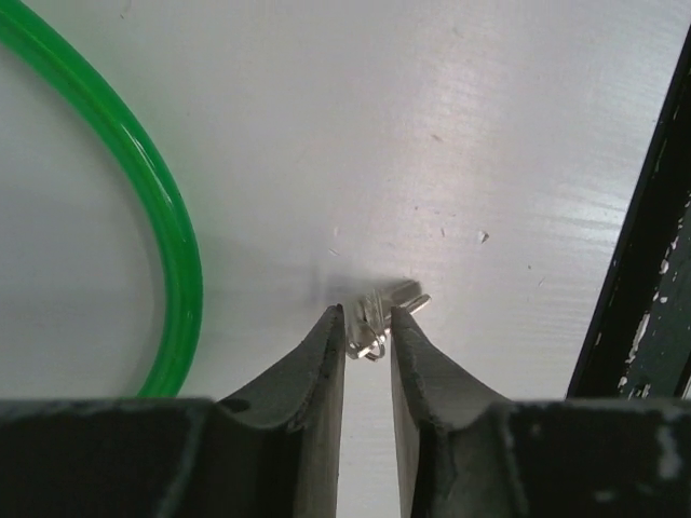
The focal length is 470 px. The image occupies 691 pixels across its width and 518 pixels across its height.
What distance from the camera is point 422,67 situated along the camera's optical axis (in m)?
0.17

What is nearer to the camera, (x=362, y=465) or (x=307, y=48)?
(x=307, y=48)

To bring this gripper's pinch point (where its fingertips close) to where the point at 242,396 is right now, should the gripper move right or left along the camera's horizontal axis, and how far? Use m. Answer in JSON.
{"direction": "left", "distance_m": 0.025}

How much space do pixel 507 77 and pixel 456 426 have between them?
0.16 meters

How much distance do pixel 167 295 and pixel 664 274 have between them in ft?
0.73

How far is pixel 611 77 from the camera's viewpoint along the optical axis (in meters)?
0.18

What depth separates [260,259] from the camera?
172mm

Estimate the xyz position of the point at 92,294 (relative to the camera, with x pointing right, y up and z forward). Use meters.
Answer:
(-0.086, -0.012, 0.163)

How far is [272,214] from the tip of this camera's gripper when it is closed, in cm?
5.1

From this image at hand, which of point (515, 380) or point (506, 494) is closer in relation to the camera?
point (506, 494)

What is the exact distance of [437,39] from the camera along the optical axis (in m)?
0.16

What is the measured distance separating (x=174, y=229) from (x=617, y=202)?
0.18 meters

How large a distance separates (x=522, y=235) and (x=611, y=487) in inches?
6.97

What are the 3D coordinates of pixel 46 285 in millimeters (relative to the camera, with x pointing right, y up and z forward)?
(-99, -9, 159)

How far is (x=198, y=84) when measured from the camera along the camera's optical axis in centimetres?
15.1

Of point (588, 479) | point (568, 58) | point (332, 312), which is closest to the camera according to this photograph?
point (588, 479)

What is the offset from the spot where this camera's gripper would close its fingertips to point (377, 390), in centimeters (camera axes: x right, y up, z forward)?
(0.7, -3.8, 5.1)

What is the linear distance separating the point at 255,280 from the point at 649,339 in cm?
19.7

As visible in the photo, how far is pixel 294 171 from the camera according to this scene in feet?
0.54

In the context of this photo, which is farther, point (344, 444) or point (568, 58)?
point (344, 444)

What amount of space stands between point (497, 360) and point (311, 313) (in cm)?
9.2

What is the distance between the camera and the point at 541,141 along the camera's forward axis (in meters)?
0.18

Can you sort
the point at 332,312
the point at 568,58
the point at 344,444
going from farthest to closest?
the point at 344,444 > the point at 568,58 > the point at 332,312

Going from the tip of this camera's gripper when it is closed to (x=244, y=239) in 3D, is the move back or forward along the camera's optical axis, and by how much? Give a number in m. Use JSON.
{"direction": "forward", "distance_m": 0.019}

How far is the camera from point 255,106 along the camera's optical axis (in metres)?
0.16

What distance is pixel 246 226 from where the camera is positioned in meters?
0.17

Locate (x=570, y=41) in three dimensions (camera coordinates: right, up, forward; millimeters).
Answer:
(88, 85, 174)
